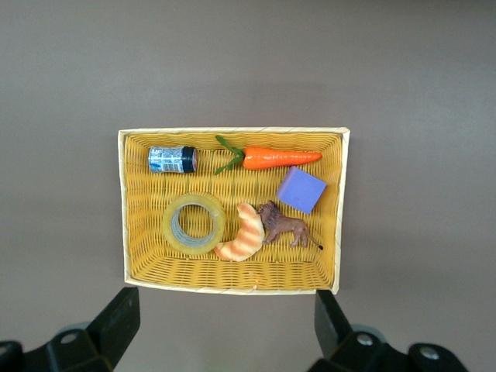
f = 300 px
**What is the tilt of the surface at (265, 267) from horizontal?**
60°.

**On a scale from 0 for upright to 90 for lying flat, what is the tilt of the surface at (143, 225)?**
19°.

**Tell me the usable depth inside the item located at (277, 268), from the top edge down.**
0.065 m.

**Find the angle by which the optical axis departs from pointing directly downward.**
7°.

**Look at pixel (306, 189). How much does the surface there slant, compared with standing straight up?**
89°.

